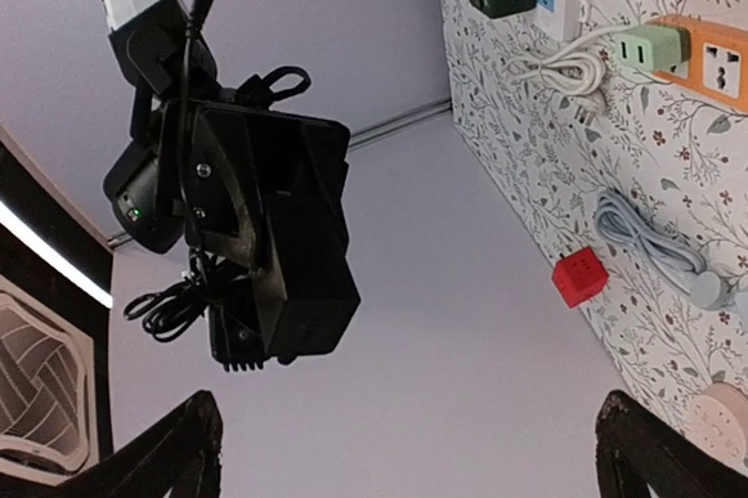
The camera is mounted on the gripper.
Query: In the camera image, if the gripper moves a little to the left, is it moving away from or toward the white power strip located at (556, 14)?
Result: Away from
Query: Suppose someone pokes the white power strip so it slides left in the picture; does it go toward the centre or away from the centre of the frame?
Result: Toward the centre
